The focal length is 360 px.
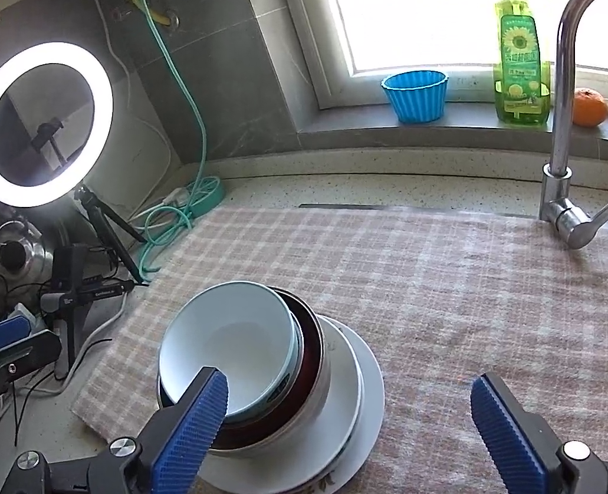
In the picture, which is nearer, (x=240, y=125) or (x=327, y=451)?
(x=327, y=451)

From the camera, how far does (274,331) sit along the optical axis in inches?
10.17

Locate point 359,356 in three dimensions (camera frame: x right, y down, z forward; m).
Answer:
(0.050, 0.100, 0.318)

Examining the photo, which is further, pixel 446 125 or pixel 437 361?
pixel 446 125

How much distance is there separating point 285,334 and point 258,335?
2.9 centimetres

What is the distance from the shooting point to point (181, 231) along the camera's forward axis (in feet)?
2.373

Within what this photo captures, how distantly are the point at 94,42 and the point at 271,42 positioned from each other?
40.1 centimetres

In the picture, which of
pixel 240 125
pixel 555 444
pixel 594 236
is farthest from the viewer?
pixel 240 125

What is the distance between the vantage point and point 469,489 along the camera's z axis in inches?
8.59

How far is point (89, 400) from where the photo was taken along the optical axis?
423 millimetres

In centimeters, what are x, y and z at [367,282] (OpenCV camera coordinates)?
(7.3, 4.0, 41.6)

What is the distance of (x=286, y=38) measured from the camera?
0.611 meters

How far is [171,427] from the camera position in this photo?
83 mm

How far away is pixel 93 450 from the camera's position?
389 mm

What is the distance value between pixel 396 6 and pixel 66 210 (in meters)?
0.811

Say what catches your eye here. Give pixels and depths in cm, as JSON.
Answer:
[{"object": "dark bowl", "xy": [307, 371], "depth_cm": 23.5}, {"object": "plates", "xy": [345, 435], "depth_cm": 24.2}, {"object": "checked cloth", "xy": [552, 318], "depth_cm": 29.8}, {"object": "pale blue bowl", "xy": [233, 347], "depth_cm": 26.9}]

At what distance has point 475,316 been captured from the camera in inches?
13.13

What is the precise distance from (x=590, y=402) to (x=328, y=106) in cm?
69.9
